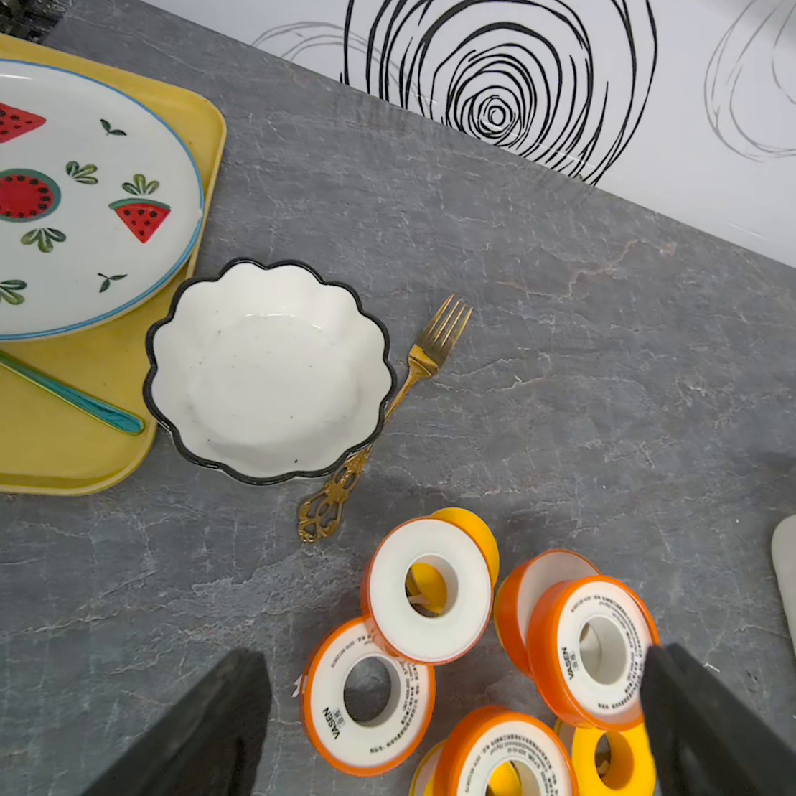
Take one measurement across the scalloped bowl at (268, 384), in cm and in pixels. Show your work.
Physical span ≈ 13.8 cm
Edge pixels: (151, 367), (394, 378)
Span in the image = √((394 − 151)² + (378 − 367)²) = 243 px
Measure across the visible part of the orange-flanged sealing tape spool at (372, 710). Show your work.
Physical span ≈ 7.1 cm
Edge pixels: (310, 666), (419, 743)
Span in the image = √((419 − 310)² + (743 − 666)²) = 133 px
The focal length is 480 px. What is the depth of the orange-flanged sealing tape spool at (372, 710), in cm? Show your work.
Depth = focal length × physical span ÷ span in the image = 480 × 7.1 ÷ 133 = 25.6 cm
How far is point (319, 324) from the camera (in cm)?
34.3
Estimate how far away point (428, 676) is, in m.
0.272
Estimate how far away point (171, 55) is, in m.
0.414
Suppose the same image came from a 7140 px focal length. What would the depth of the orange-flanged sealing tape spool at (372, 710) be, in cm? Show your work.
Depth = focal length × physical span ÷ span in the image = 7140 × 7.1 ÷ 133 = 381.2 cm
